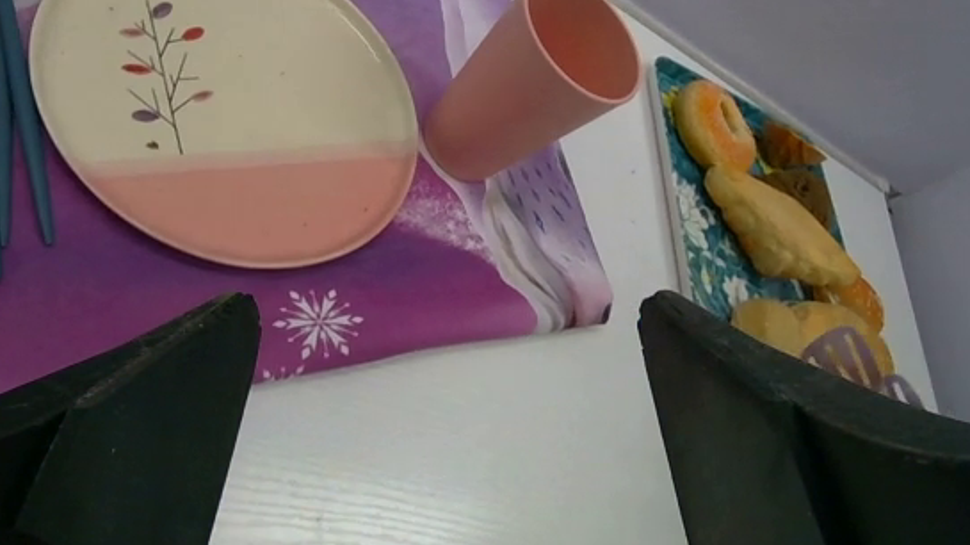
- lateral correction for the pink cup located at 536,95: Right
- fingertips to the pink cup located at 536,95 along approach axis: 21 cm
